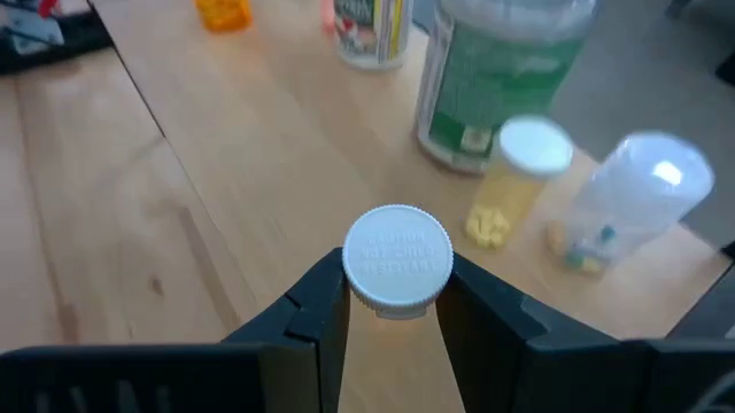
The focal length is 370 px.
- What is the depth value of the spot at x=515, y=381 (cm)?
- 6.0 cm.
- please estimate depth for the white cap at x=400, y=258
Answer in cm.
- 8.7 cm.
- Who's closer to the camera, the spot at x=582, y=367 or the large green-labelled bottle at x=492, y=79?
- The spot at x=582, y=367.
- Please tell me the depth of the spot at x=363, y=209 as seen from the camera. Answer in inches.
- 7.5 in.
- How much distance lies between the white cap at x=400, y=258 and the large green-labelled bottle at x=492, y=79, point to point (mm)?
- 97 mm.
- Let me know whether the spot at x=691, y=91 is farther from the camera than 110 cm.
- Yes.
